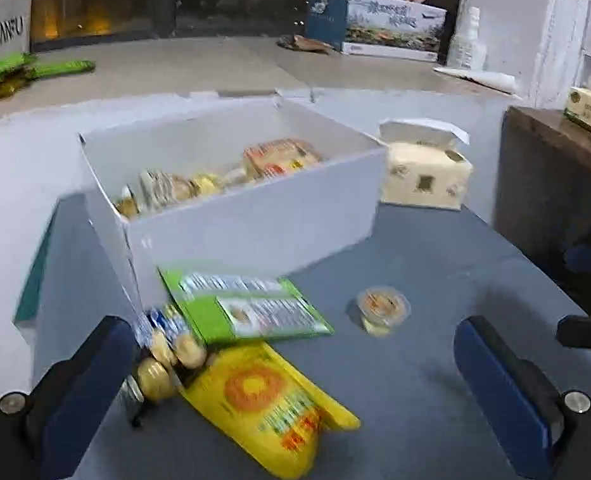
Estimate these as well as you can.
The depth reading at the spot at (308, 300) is 15 inches.
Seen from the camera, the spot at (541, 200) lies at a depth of 38 inches.
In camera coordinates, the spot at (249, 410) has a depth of 10 inches.
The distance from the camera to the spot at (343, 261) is 17 inches.
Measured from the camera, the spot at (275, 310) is 12 inches away.
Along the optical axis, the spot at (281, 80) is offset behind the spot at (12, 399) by 20 inches.
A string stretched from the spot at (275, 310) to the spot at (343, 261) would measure 6 inches.
